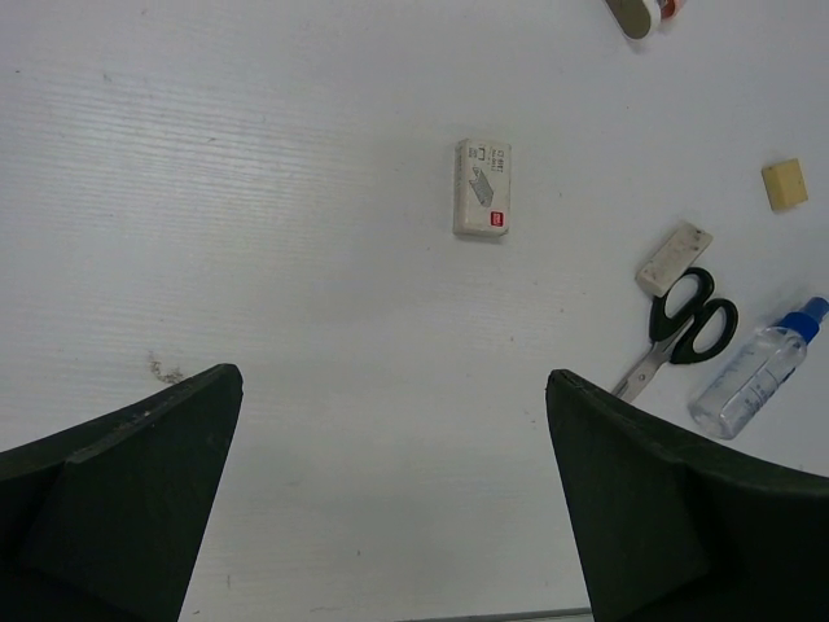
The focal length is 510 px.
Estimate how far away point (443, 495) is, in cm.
30.4
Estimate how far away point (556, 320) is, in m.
0.323
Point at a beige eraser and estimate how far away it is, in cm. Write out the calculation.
Position in the image: (784, 178)
Endpoints: (780, 164), (791, 208)
Span in pixels = sqrt((791 - 780)**2 + (208 - 164)**2) = 45 px
Real span ~ 3.3 cm
Depth = focal length * real span / span in pixels = 510 * 3.3 / 45 = 37.4 cm
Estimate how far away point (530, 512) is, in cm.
31.9
